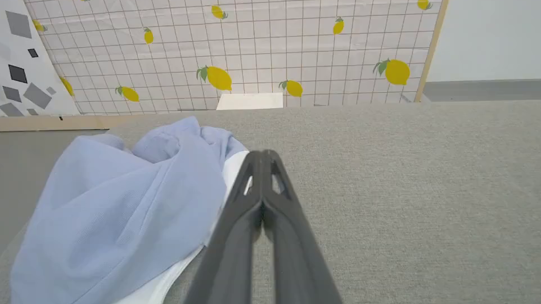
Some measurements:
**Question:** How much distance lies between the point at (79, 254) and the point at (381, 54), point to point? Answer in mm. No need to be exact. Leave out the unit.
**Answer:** 870

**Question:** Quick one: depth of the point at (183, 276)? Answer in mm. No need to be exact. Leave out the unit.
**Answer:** 226

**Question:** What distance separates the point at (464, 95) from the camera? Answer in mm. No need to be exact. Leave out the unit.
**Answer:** 1084

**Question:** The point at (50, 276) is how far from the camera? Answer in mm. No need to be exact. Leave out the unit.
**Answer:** 184

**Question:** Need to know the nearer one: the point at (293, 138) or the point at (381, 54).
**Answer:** point at (293, 138)

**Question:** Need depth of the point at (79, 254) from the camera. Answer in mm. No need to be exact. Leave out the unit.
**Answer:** 185

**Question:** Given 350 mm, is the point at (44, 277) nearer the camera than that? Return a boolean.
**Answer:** True

